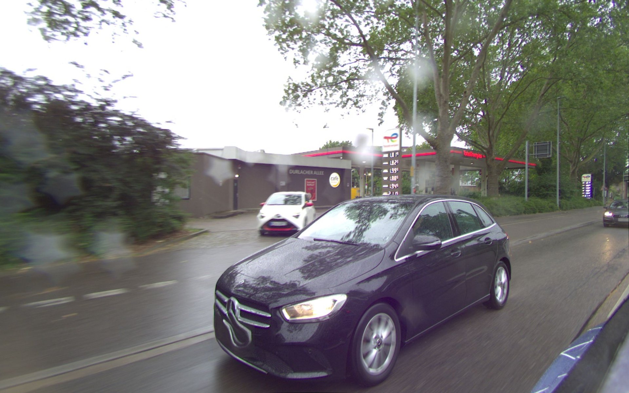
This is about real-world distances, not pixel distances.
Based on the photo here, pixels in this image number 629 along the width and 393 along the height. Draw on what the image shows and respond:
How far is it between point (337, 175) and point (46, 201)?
23.1 meters

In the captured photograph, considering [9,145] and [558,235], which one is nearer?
[9,145]

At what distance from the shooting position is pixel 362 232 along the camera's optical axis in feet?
15.8

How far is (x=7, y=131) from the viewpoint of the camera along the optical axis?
7.67 metres

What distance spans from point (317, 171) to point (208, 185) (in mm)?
12341

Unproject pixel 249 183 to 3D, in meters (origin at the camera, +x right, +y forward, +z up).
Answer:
(-4.52, 24.28, 0.64)

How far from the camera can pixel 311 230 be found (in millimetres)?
4213

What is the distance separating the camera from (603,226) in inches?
629

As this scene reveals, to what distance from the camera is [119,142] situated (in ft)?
26.0

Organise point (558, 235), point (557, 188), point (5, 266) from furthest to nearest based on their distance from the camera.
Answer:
point (557, 188)
point (558, 235)
point (5, 266)

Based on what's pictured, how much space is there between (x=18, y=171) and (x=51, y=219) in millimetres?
1201

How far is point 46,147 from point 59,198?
1.99m

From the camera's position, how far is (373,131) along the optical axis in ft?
60.2

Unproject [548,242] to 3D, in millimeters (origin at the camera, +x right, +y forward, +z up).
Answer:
(7854, 10711, -1575)

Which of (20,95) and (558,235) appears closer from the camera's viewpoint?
(20,95)

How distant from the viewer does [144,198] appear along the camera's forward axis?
9072 millimetres

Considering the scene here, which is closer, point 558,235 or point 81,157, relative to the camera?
point 81,157

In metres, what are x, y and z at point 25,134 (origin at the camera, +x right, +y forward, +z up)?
(-6.50, 7.43, 1.29)

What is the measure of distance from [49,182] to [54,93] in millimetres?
2007

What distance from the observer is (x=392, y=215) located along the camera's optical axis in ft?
15.7

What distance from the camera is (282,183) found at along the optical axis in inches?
1009

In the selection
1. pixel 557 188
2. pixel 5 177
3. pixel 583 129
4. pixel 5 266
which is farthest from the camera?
pixel 583 129

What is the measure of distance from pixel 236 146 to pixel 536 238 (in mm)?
16451
